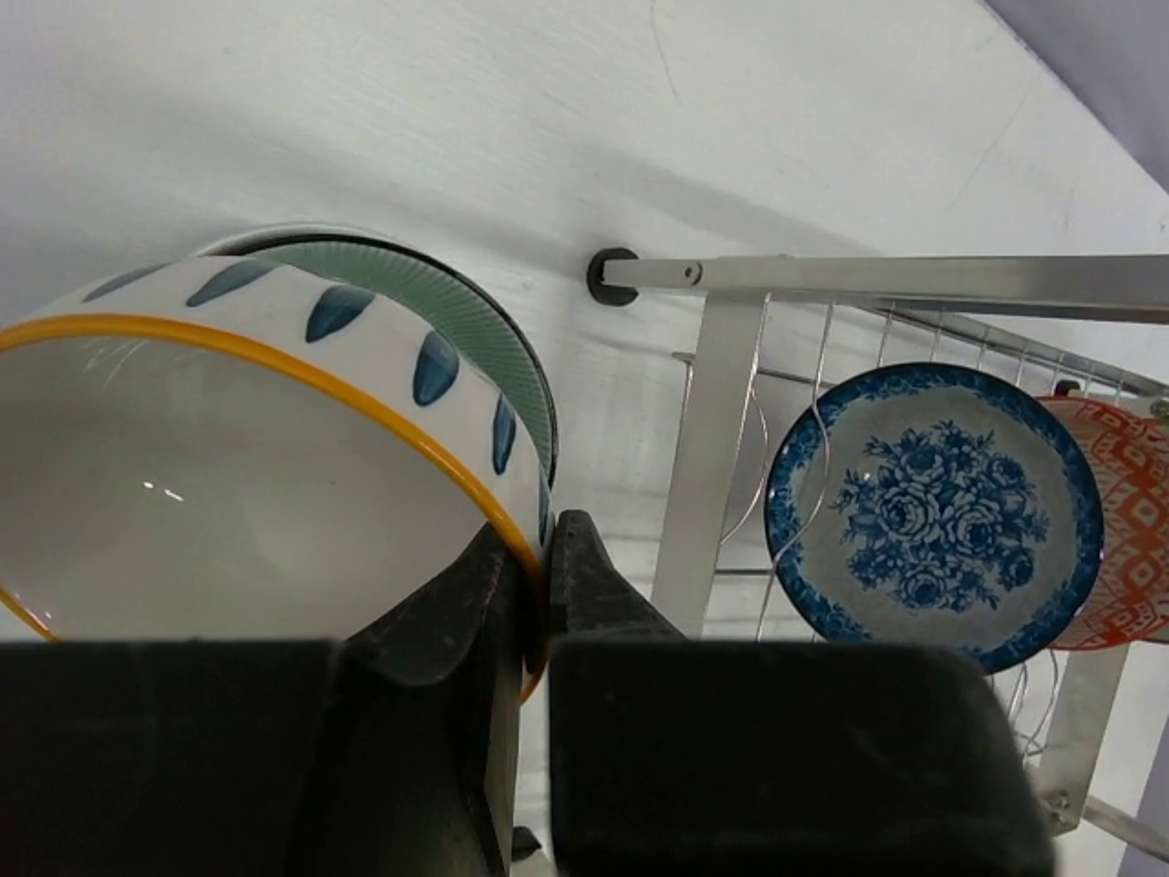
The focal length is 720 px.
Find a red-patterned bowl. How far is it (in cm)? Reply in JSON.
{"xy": [1126, 448], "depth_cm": 33.5}
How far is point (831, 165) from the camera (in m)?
0.343
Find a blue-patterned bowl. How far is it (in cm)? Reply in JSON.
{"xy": [956, 534], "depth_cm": 30.3}
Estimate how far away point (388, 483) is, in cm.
16.2
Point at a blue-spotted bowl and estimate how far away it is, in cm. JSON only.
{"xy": [252, 452], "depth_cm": 16.1}
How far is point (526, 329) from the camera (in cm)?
27.9
